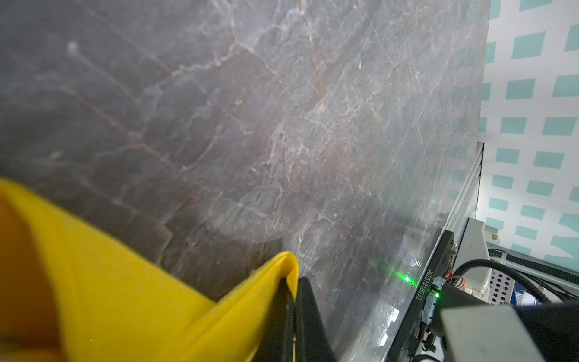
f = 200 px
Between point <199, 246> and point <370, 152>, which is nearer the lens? It's point <199, 246>.
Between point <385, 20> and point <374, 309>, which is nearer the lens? It's point <385, 20>.
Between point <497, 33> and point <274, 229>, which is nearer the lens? It's point <274, 229>.
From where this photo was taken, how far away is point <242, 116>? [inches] Its depth is about 2.8 inches.
